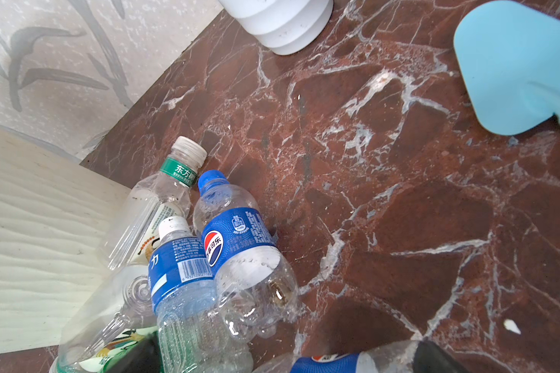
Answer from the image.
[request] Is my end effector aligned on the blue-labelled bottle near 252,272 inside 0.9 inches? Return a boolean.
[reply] False
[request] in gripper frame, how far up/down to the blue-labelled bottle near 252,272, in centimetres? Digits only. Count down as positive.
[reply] 3.4
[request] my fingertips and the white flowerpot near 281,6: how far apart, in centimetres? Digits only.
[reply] 27.8
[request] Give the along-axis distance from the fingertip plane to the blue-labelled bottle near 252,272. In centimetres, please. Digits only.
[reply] 8.1
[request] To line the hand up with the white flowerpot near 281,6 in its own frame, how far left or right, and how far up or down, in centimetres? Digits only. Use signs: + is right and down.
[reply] (0.2, -13.6)
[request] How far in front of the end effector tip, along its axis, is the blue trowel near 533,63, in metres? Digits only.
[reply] 0.127
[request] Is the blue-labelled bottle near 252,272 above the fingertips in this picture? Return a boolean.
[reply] True
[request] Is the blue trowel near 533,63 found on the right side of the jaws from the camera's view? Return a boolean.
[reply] True
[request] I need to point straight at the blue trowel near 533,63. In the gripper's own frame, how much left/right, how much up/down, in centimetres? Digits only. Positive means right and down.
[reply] (16.7, -8.9)
